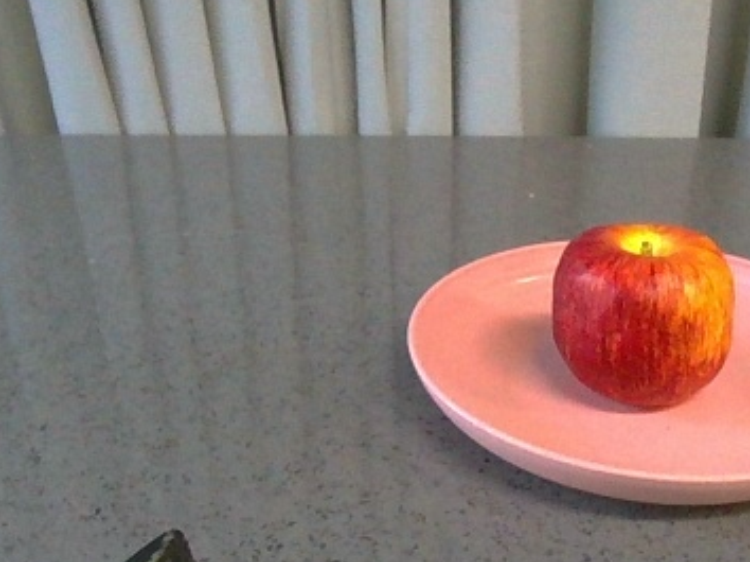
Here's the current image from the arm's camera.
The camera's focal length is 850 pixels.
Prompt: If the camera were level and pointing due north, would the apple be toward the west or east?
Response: east

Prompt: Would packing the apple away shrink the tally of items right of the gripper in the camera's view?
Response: yes

